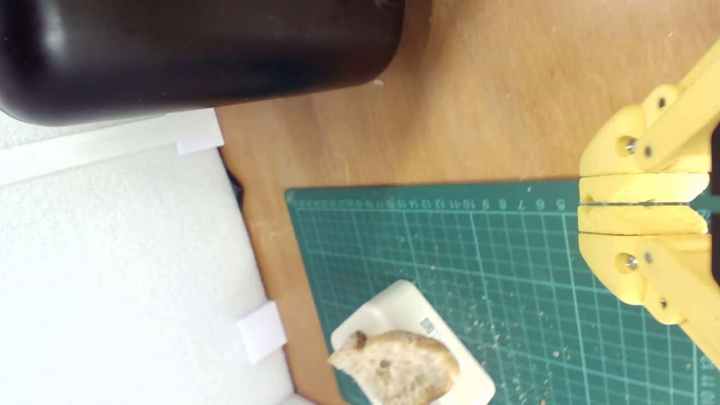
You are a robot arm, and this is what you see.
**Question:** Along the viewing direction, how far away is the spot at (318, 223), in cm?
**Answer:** 53.2 centimeters.

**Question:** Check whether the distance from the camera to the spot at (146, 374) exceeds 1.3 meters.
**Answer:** No.

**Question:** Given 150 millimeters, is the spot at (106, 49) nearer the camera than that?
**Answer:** No.

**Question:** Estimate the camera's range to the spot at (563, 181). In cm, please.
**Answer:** 30.8 centimeters.

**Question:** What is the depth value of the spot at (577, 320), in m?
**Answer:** 0.332 meters.

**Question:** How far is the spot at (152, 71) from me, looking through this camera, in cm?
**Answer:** 22.9 centimeters.

